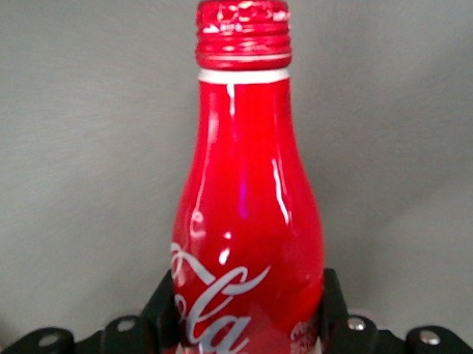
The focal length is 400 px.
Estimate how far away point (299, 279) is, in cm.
11.8
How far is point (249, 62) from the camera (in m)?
0.10
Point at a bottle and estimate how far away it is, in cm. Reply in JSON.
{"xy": [247, 249], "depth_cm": 11.0}
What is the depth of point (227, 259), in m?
0.11
